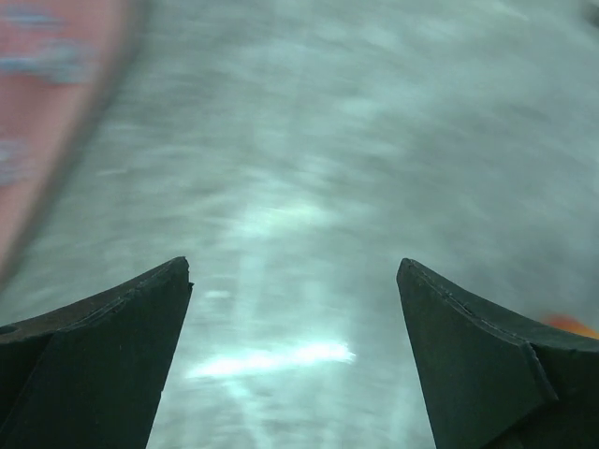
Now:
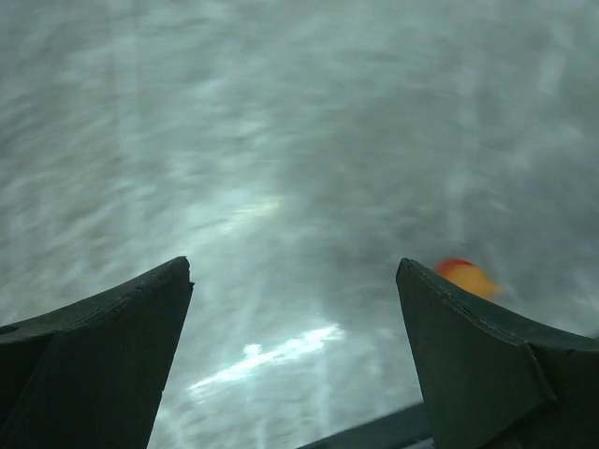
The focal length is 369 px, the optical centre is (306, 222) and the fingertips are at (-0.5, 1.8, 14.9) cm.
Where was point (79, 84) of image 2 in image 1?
[230, 75]
